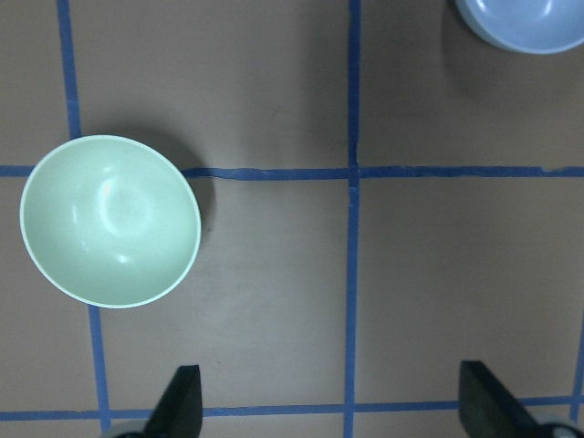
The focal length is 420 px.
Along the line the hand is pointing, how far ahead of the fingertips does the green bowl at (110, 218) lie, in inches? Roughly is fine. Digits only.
8
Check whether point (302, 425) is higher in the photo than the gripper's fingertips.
no
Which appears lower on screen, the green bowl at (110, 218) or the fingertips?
the fingertips
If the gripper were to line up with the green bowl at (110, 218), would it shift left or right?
left
